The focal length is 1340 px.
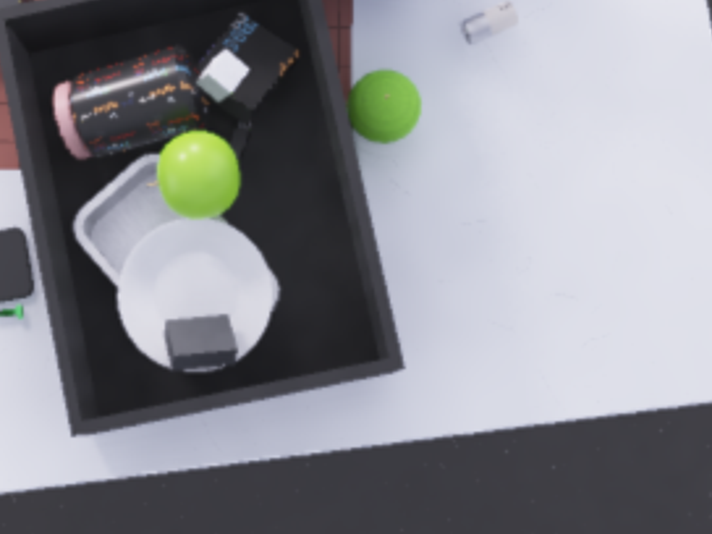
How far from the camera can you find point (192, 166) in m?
1.165

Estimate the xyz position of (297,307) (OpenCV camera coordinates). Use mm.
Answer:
(-58, 39, 1307)

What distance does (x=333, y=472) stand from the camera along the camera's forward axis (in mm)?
2092

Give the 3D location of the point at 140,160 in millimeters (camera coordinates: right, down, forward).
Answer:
(-204, -101, 1257)

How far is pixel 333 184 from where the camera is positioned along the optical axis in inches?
52.06

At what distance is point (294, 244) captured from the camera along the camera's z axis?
1314 mm

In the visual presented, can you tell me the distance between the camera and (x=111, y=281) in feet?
4.268

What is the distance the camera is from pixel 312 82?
133.3 cm

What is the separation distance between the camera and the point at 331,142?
132.4 centimetres

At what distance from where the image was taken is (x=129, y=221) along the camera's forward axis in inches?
51.39

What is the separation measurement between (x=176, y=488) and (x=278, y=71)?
38.20 inches

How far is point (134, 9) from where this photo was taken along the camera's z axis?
4.160ft

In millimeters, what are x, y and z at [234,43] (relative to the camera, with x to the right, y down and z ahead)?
(-118, -217, 1293)
